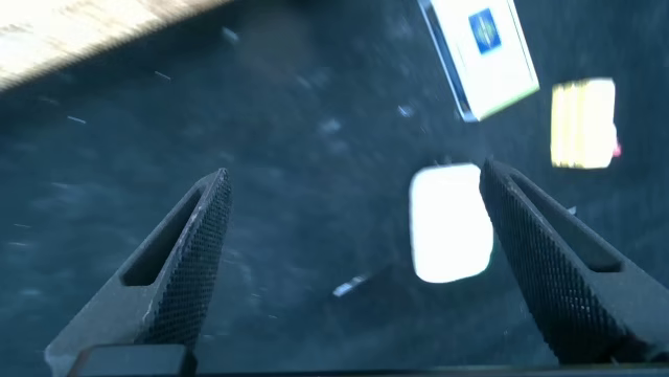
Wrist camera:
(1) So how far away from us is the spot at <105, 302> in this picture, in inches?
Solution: ~2.7 inches
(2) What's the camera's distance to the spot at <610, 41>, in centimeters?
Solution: ~28.9 centimeters
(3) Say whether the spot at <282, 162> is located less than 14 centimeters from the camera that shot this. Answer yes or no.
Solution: no
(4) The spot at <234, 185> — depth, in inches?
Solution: ~9.1 inches
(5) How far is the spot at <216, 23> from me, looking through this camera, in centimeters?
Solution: ~21.6 centimeters
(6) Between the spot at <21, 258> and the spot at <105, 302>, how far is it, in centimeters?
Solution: ~20.2 centimeters
